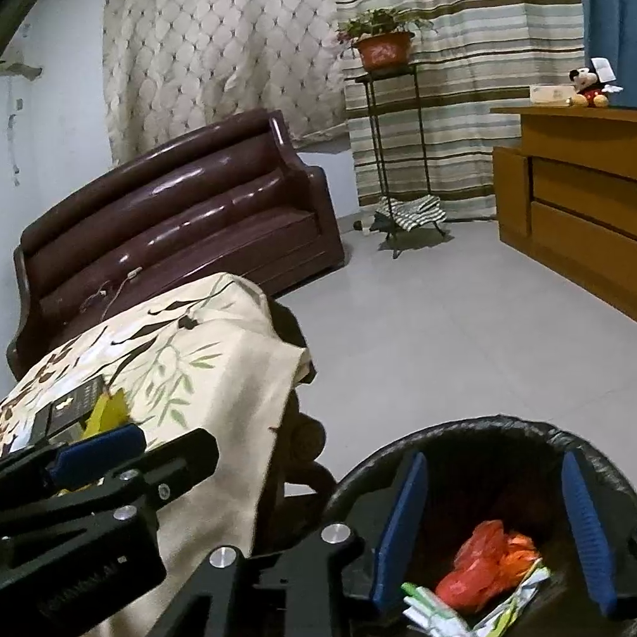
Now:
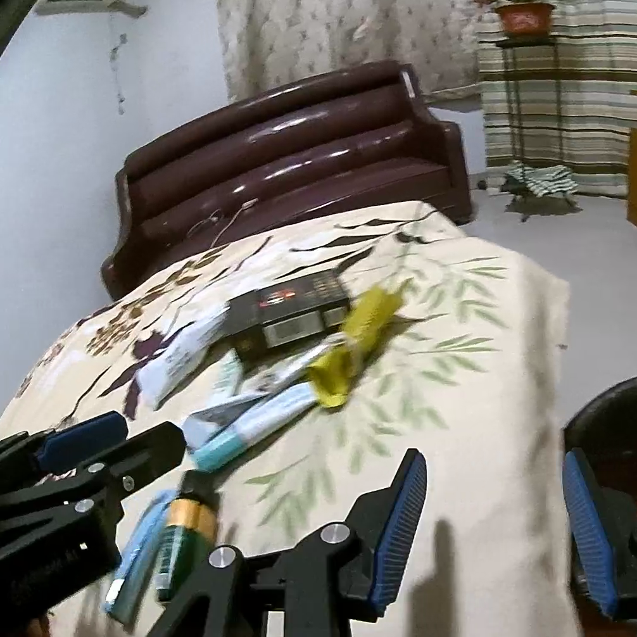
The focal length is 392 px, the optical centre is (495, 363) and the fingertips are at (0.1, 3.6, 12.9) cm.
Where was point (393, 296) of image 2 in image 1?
[129, 399]
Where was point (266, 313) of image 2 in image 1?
[51, 425]
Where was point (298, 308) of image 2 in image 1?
[68, 419]
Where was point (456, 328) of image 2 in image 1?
[153, 432]
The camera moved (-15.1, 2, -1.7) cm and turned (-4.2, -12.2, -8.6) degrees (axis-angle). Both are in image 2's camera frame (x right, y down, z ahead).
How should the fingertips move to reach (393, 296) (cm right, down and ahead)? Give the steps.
In image 1: (129, 399)
Lens distortion: too large to triangulate
Depth ≈ 23.1 cm
Right of the camera ≈ -6.2 cm
Down from the camera ≈ -4.1 cm
From the fingertips = (right, down, depth) - fingertips = (-6.2, -4.1, 23.1) - (0.1, 3.6, 12.9) = (-6.3, -7.7, 10.2) cm
Between the fingers? no
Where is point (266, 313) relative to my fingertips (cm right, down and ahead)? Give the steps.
In image 1: (51, 425)
Lens distortion: too large to triangulate
Depth ≈ 22.4 cm
Right of the camera ≈ -15.0 cm
Down from the camera ≈ -3.2 cm
From the fingertips = (right, down, depth) - fingertips = (-15.0, -3.2, 22.4) - (0.1, 3.6, 12.9) = (-15.1, -6.8, 9.5) cm
Between the fingers? no
